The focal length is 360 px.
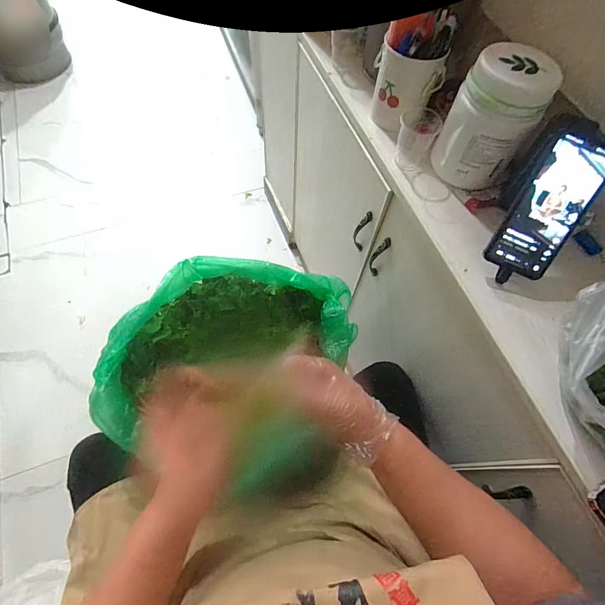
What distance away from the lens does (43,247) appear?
133.5 cm

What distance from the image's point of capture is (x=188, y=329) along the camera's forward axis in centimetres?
62.4

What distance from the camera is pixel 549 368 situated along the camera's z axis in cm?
42.9

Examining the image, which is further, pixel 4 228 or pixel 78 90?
pixel 78 90

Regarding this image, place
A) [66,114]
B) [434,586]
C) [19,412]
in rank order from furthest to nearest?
[66,114] > [19,412] > [434,586]

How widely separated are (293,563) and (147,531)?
0.140 m

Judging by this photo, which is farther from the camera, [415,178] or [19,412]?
[19,412]

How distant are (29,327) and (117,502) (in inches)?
37.53

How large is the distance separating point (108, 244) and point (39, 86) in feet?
3.124

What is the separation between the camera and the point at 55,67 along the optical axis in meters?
1.645

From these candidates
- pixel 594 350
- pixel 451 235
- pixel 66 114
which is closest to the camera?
pixel 594 350

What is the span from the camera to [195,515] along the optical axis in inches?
14.83

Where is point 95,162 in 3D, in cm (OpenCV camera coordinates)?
(-93.6, -63.4, 163.9)

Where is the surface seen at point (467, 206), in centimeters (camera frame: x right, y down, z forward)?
(24.0, -13.9, 52.9)

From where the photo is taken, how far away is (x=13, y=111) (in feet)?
5.196

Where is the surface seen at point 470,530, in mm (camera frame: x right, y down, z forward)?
(163, 221, 352)

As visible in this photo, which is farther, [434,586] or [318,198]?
[318,198]

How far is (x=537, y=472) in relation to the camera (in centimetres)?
44.6

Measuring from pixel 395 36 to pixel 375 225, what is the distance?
27.6 cm

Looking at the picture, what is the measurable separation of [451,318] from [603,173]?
0.239 metres

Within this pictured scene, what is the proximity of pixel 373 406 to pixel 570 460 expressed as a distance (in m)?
0.217

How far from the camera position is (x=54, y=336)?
1199 mm

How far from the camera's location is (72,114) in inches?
64.01
